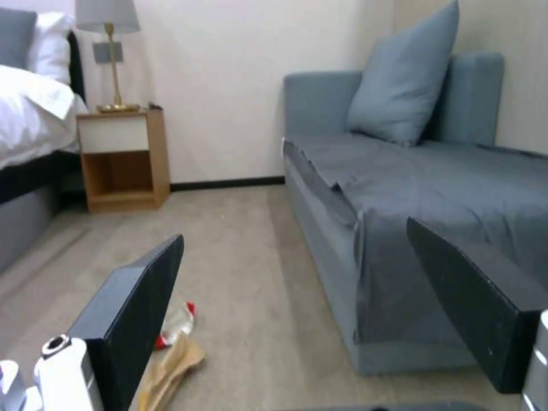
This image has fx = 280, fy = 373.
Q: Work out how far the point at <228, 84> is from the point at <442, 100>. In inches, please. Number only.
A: 50.7
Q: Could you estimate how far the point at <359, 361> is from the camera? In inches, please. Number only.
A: 25.3
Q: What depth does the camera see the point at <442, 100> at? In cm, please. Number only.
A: 125.1
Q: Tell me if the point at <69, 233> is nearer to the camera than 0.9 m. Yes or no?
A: No
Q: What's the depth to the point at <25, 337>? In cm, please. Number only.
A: 79.7
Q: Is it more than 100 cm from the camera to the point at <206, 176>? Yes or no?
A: Yes
